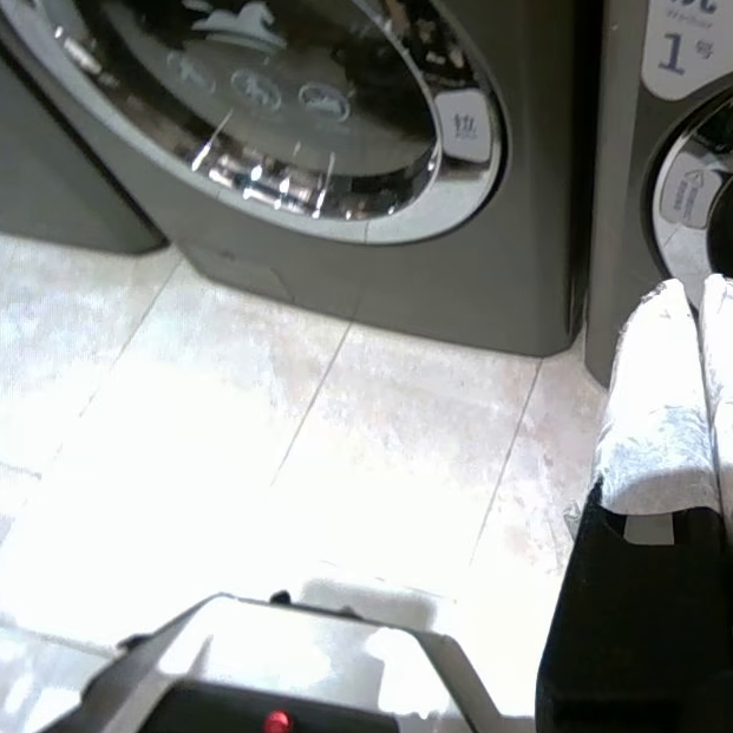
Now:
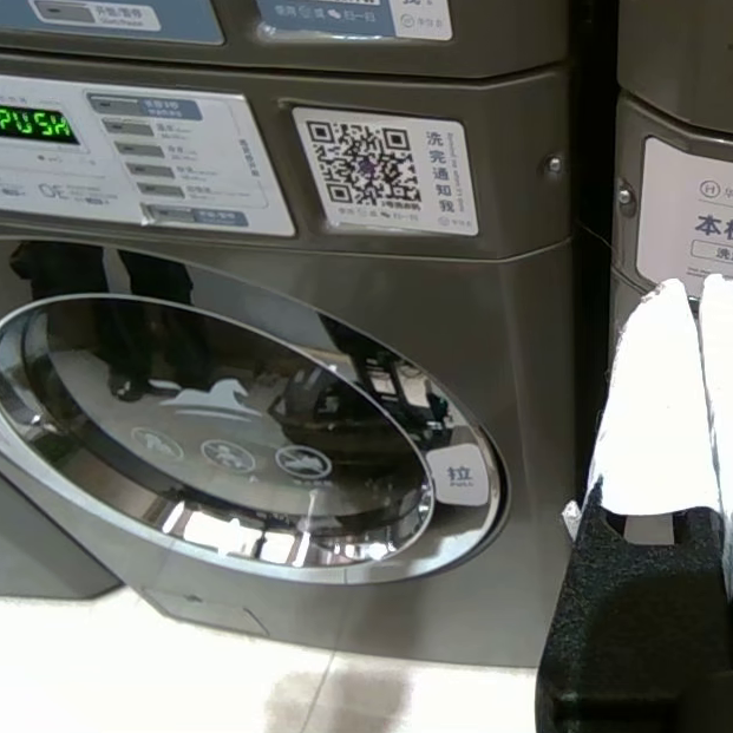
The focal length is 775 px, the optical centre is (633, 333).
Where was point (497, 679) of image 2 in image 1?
[493, 364]
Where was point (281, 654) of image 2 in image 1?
[303, 323]
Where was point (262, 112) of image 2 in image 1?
out of view
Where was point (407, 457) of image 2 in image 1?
[417, 101]
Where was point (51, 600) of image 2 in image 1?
[102, 252]
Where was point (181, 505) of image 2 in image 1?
[213, 145]
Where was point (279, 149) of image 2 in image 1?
out of view
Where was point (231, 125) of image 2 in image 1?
out of view
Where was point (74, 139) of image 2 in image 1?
out of view
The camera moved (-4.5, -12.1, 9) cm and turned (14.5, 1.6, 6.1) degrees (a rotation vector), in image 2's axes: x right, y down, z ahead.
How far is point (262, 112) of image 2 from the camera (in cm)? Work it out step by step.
Same point in image 1: out of view, so can't triangulate
Depth by eye ≈ 43.2 cm
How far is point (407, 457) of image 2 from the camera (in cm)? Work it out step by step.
Same point in image 1: (417, 101)
Lens distortion: small
Corrected for the turn = (417, 101) rotated by (-14.5, -1.6, -6.1) degrees = (390, 327)
Parallax in y = 327 − 457 = -130 px
Pixels from centre = 327 − 333 = -6 px
Depth = (focal length × move down − pixels from centre × move ahead) ÷ parallax = (775 × (-12.1) − (-6) × 9) ÷ (-130) = (-9377.5 − (-54)) ÷ (-130) = -9323.5 ÷ (-130) = 71.7 cm
